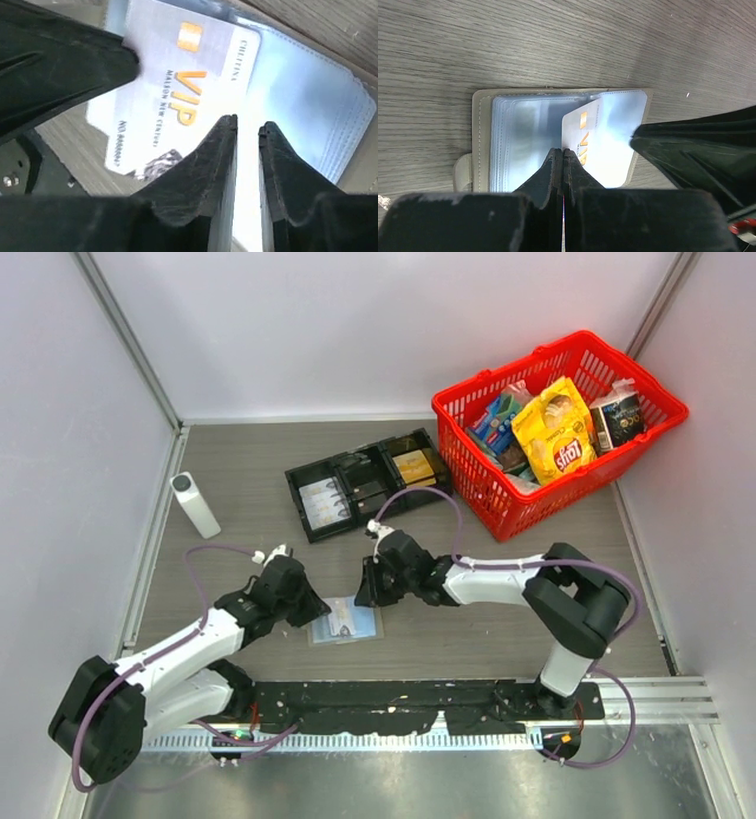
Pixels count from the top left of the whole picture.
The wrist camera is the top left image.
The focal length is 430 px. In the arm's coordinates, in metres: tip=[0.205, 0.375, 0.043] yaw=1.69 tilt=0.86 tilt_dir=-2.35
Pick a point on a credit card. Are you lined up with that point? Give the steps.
Credit card: at (174, 83)
Where the gripper would land if lowered vertically: (285, 110)
Error right in the image ≈ -0.044 m
Error up in the image ≈ 0.007 m
Image right, in the arm's axes = (cos(yaw), sin(yaw)) = (cos(1.69), sin(1.69)) = (-0.119, 0.993)
Image up, in the arm's axes = (-sin(yaw), cos(yaw)) = (-0.993, -0.119)
Move = error right × image right + error up × image up = -0.044 × (-0.119, 0.993) + 0.007 × (-0.993, -0.119) = (-0.002, -0.045) m
Target = tip + move = (0.205, 0.375) + (-0.002, -0.045) = (0.203, 0.330) m
Length of the move = √((-0.002)² + (-0.045)²) = 0.045 m
Lined up (within 0.02 m)? 0.045 ≥ 0.02, so no
